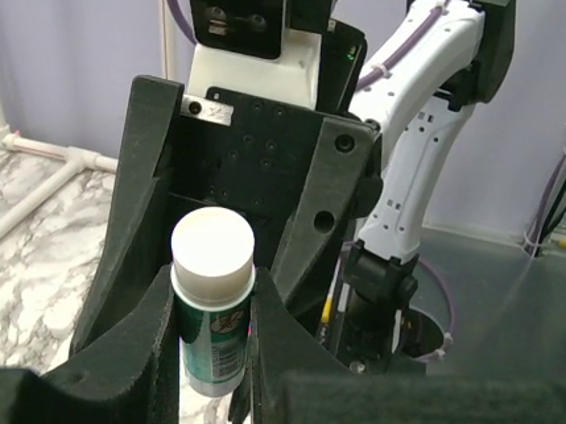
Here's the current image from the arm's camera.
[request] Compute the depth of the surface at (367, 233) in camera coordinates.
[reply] Roughly 62.0 centimetres
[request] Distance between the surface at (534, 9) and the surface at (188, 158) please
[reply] Roughly 68.3 centimetres
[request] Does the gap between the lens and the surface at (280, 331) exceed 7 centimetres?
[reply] Yes
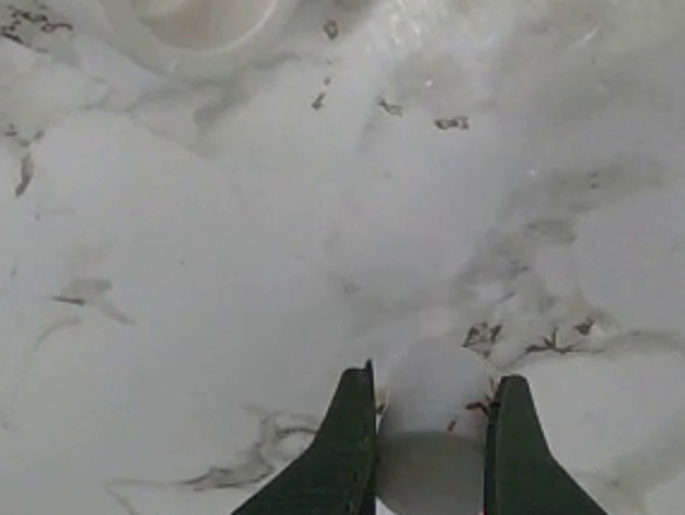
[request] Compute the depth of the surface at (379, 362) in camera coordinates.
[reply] Roughly 19.7 centimetres
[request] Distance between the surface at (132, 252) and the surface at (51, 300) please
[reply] Roughly 2.4 centimetres
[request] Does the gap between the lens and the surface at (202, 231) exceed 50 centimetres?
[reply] No
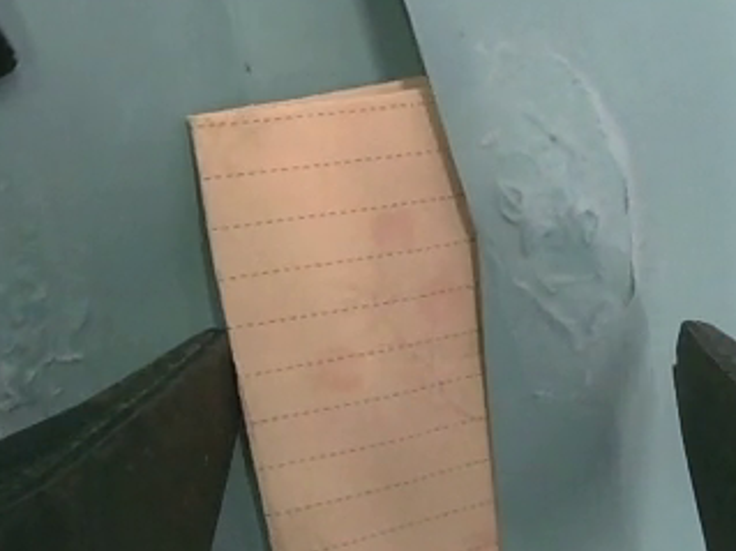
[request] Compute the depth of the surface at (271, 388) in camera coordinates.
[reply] Roughly 15.0 centimetres
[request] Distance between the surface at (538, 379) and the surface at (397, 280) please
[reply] Roughly 3.2 centimetres
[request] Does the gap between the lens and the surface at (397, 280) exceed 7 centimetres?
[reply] Yes
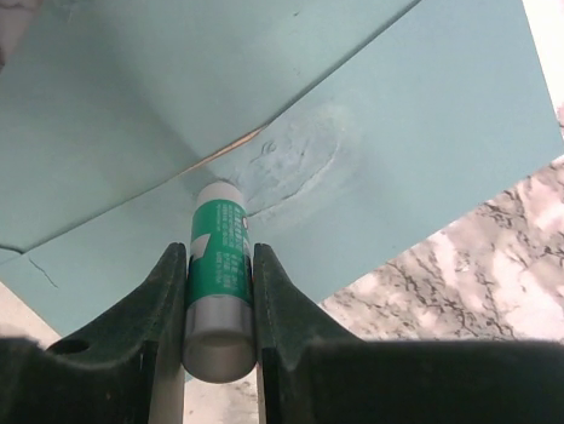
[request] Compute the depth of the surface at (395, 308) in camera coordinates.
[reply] Roughly 22.7 centimetres
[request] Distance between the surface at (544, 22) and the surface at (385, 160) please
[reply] Roughly 7.7 centimetres
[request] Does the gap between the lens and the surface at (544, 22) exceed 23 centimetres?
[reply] No
